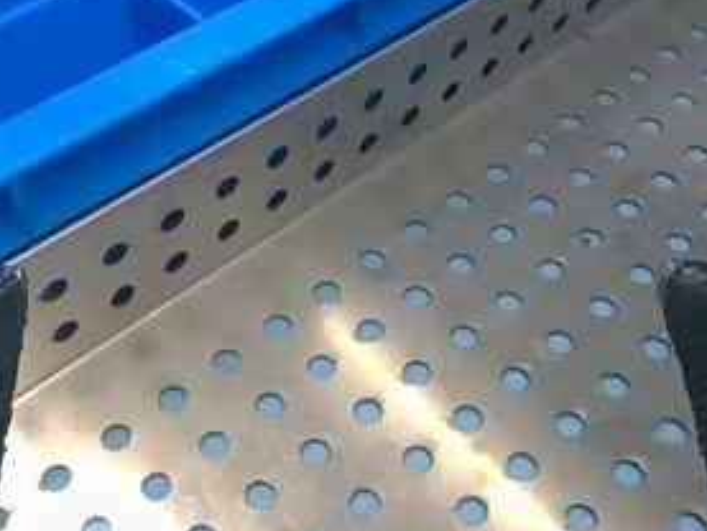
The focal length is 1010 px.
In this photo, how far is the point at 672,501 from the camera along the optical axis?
0.223 metres

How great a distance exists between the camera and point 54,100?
0.667 ft

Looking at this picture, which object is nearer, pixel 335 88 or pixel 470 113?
pixel 335 88

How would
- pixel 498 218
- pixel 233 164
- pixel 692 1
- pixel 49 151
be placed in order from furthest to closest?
pixel 692 1 > pixel 498 218 > pixel 233 164 > pixel 49 151

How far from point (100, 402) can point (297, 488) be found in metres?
0.048

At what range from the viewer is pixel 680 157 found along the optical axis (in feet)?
0.940

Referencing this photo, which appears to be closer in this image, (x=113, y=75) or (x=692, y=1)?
(x=113, y=75)

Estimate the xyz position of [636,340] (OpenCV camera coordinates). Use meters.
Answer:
(0.066, 0.017, 0.247)

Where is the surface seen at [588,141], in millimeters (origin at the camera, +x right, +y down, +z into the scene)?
(65, -35, 288)

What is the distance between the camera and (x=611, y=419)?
0.766 ft

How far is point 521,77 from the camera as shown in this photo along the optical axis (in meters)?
0.302

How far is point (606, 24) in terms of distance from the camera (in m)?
0.320

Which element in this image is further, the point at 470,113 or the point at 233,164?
the point at 470,113

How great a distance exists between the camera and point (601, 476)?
0.225 m

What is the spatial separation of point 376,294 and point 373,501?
2.09 inches

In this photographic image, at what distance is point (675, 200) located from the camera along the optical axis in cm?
27.6

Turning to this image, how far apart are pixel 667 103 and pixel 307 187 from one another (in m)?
0.114

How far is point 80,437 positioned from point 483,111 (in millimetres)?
147

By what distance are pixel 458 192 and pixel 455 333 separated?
0.044 m

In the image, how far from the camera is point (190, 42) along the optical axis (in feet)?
0.715

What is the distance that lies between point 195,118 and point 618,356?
0.112 meters

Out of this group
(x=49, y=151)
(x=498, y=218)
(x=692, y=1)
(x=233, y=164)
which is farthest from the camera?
(x=692, y=1)

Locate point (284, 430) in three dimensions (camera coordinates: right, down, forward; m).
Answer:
(-0.016, 0.036, 0.225)
